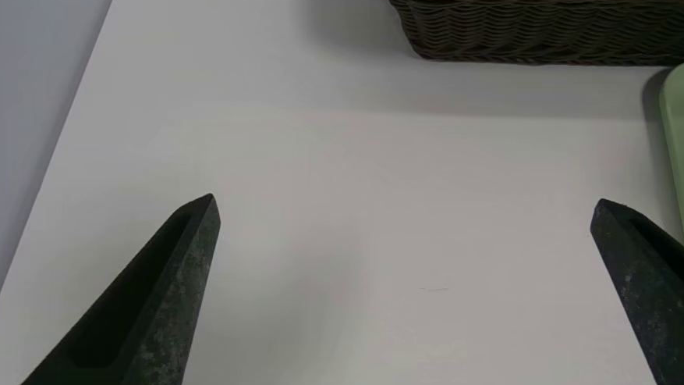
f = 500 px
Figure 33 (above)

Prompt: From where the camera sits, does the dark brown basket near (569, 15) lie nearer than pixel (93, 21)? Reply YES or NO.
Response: YES.

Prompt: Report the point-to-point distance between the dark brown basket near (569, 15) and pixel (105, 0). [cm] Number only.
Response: 37.1

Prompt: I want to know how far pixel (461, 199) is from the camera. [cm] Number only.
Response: 32.8

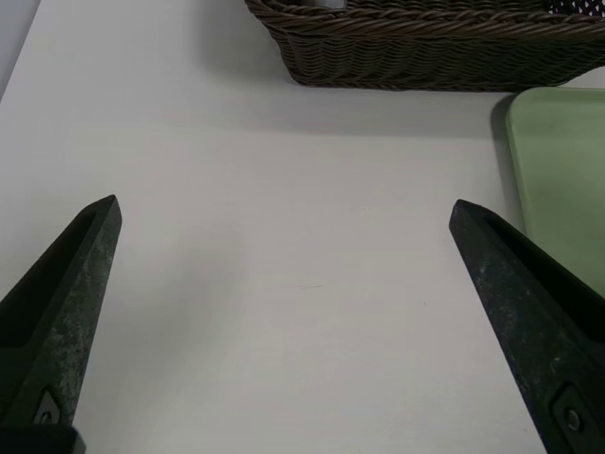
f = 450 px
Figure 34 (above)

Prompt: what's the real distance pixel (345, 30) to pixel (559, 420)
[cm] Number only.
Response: 25.6

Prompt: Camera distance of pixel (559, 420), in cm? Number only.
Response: 8.7

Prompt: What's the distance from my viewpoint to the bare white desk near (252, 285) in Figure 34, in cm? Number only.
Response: 30.9

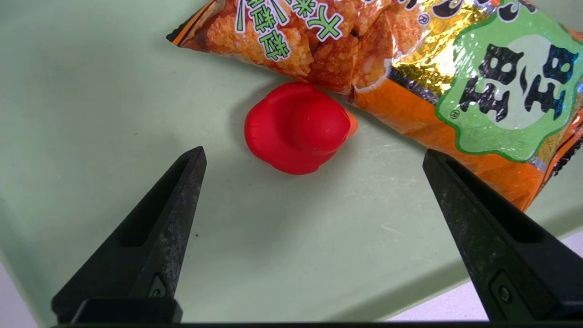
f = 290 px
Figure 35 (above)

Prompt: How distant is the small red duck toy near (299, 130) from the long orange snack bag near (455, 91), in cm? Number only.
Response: 6.8

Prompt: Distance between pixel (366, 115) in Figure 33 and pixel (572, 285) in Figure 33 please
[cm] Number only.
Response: 18.0

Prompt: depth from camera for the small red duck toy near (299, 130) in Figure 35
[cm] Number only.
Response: 13.2

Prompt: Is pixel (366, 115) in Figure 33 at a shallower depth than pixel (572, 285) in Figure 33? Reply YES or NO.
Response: NO.

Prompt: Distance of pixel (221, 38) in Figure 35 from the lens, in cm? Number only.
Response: 11.5

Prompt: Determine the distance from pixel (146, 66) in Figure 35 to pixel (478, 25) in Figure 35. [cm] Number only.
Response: 15.7

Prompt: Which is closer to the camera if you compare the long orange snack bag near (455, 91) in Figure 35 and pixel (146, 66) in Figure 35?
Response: long orange snack bag near (455, 91) in Figure 35

